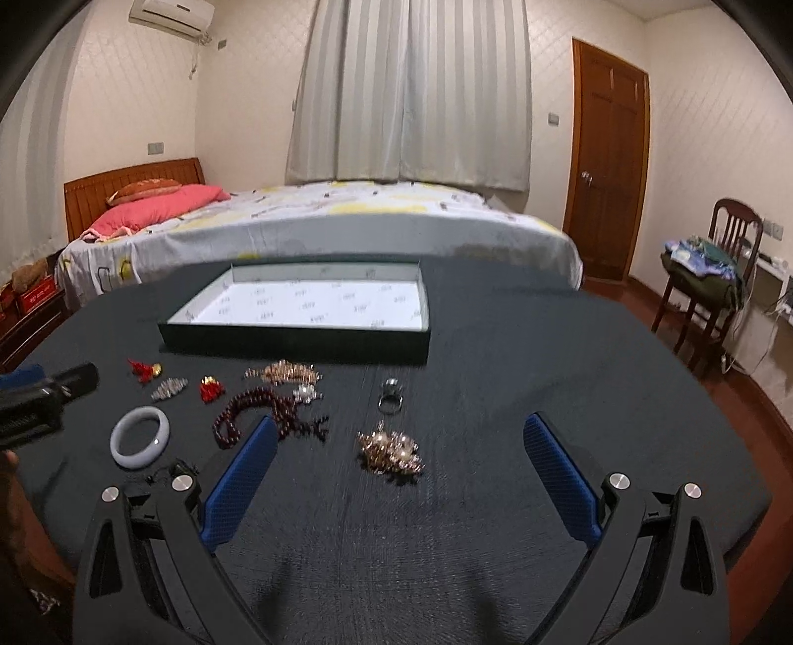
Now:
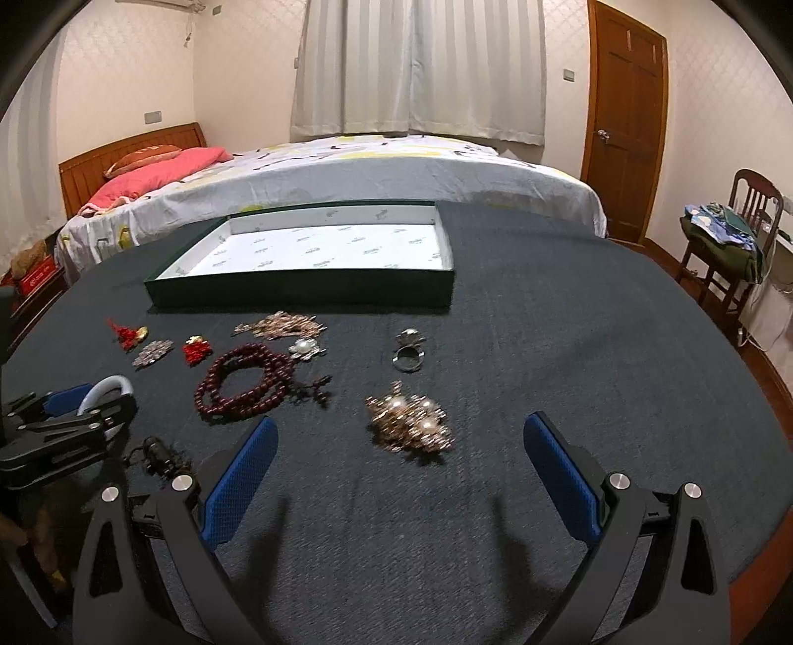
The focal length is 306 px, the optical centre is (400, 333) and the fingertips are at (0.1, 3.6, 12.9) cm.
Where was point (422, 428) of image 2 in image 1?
[399, 456]
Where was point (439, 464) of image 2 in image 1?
[412, 484]
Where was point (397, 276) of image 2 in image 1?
[382, 335]
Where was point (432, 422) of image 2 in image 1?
[407, 452]
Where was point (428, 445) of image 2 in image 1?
[404, 469]
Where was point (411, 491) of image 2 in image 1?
[390, 505]
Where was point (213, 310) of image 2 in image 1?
[222, 354]
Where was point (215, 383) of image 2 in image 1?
[231, 419]
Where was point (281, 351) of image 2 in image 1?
[286, 394]
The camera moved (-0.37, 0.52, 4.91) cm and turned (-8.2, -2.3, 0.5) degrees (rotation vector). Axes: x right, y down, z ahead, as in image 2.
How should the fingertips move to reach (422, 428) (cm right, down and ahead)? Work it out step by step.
Match in image 1: (399, 456)
Lens distortion: too large to triangulate
Estimated depth ≈ 14.7 cm
Right of the camera = (x − centre x) × depth / focal length = (422 − 400) × 14.7 / 306 = 1.1 cm
Down from the camera = (y − centre y) × depth / focal length = (428 − 333) × 14.7 / 306 = 4.6 cm
From the fingertips = (right, down, depth) − fingertips = (1.1, 4.6, 14.7) − (0.1, 3.6, 12.9) = (1.0, 1.0, 1.8) cm
Between the fingers? maybe
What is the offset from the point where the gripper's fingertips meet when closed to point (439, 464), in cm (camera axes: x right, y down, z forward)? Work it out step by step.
Match in image 1: (412, 484)
Lens distortion: too large to triangulate
Estimated depth ≈ 14.7 cm
Right of the camera ≈ 2.0 cm
Down from the camera ≈ 6.8 cm
From the fingertips = (right, down, depth) − fingertips = (2.0, 6.8, 14.7) − (0.1, 3.6, 12.9) = (1.9, 3.2, 1.8) cm
Between the fingers? no
